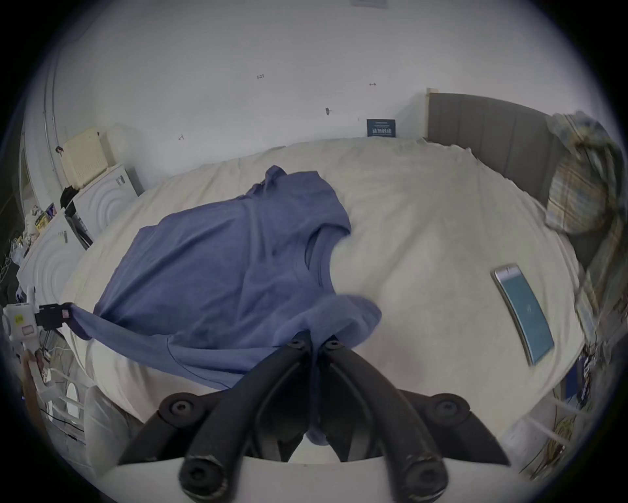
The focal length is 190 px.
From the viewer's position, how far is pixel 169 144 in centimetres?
91.1

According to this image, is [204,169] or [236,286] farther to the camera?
[204,169]

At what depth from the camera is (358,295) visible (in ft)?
0.722

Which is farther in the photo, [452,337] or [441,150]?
[441,150]

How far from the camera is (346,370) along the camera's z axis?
0.217ft

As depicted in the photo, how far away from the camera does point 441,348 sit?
0.158 m

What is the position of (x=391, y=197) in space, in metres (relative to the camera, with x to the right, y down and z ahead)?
(0.165, -0.116, 0.363)

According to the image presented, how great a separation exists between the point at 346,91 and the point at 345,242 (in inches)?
39.05

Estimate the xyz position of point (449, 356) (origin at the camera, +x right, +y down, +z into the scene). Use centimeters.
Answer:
(15.1, 11.6, 14.9)

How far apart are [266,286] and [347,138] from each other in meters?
0.951

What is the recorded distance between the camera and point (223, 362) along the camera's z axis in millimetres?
145

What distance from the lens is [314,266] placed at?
10.05 inches

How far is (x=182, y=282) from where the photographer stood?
0.259m

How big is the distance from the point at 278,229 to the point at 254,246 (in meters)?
0.054

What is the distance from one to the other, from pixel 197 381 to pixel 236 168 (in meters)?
0.787

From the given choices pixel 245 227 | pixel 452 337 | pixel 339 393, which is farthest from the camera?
pixel 245 227

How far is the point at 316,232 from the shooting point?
29.9cm

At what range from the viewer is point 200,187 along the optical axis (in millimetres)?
616

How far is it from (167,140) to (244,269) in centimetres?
138.3

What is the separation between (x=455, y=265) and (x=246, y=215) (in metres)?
0.396

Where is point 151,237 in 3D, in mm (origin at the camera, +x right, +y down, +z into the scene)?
(-441, -38, 377)

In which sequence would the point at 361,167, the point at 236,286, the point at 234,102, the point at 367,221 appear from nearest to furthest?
1. the point at 236,286
2. the point at 367,221
3. the point at 361,167
4. the point at 234,102

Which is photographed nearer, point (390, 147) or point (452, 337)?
point (452, 337)
